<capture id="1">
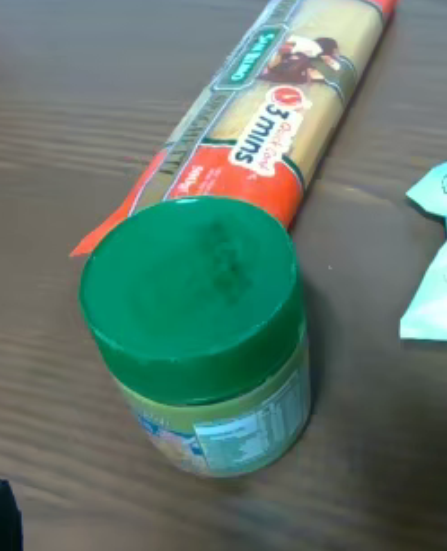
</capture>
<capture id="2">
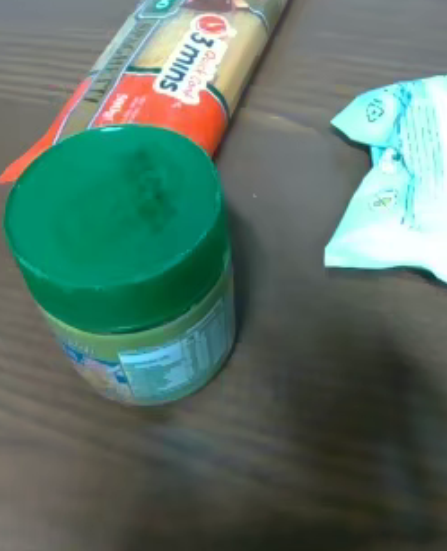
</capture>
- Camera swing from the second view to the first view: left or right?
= left
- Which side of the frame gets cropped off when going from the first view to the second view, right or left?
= left
